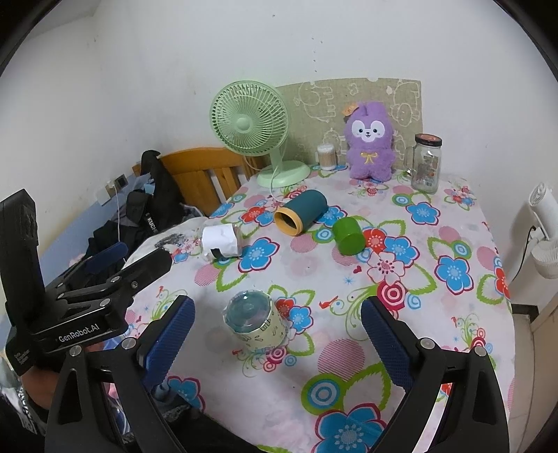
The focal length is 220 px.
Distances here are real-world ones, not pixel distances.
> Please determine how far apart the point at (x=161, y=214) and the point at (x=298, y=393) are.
0.995 m
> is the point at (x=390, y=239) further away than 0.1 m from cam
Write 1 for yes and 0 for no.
1
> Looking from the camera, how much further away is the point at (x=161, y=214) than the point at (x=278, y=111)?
0.493 m
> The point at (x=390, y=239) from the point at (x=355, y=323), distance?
0.182 m
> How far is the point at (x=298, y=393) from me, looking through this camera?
0.209 m
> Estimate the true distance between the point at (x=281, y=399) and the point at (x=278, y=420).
0.029 m
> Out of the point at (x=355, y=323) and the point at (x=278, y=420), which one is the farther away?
the point at (x=355, y=323)
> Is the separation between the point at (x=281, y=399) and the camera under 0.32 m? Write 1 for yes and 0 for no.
1
